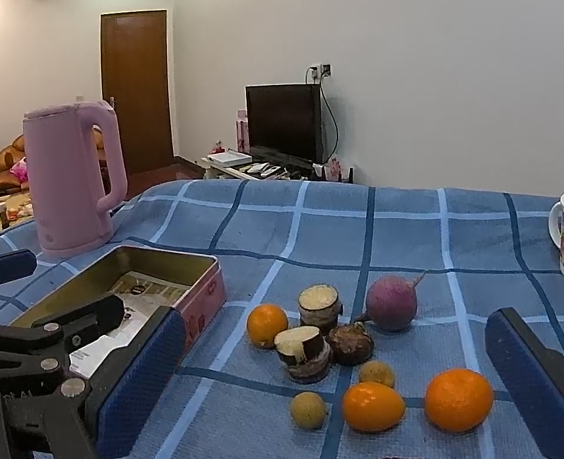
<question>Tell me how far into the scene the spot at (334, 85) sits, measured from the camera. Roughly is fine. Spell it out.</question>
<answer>one thousand eight hundred sixty millimetres</answer>
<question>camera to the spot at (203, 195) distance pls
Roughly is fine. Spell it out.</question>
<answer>five hundred eighty-six millimetres</answer>
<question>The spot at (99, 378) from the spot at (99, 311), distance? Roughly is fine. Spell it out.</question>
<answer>eighty-six millimetres</answer>
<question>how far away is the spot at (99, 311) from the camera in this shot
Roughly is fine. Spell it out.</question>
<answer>one hundred fifty-four millimetres</answer>
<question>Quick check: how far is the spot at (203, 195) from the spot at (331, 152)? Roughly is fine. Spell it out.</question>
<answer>one thousand five hundred forty-four millimetres</answer>
